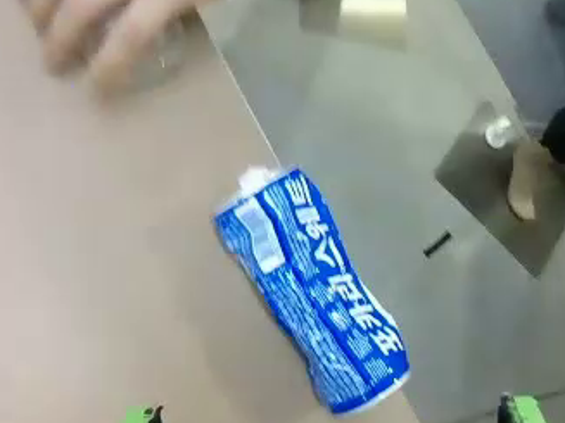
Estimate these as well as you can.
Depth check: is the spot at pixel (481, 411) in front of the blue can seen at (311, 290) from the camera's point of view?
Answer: No.
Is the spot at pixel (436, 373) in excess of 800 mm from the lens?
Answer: Yes.
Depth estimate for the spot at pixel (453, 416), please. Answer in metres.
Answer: 1.295 m.
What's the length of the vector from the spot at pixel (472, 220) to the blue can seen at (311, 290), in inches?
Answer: 47.4 in.
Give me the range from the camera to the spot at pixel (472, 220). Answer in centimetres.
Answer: 142.9 cm.
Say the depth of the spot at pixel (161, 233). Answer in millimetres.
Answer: 331 mm.
